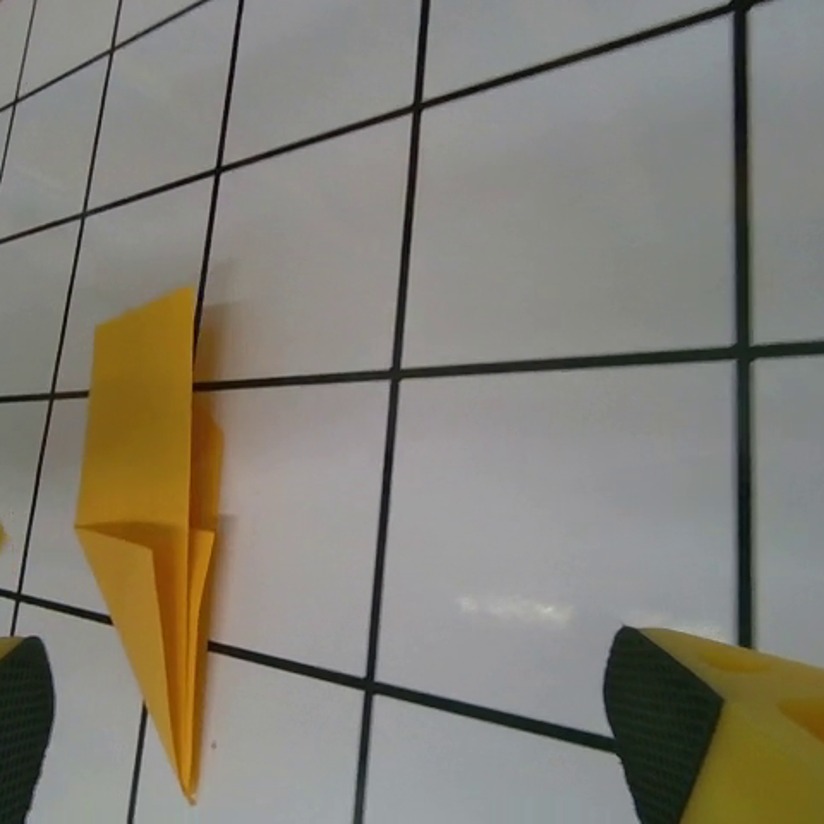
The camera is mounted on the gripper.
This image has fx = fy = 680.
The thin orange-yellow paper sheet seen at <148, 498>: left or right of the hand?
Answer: I'd say left.
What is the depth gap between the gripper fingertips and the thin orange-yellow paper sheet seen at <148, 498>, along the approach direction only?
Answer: Estimated 0.165 m.
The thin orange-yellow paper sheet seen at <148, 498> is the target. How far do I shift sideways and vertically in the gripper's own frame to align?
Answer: It's 0.070 m to the left and 0.080 m down in the gripper's frame.
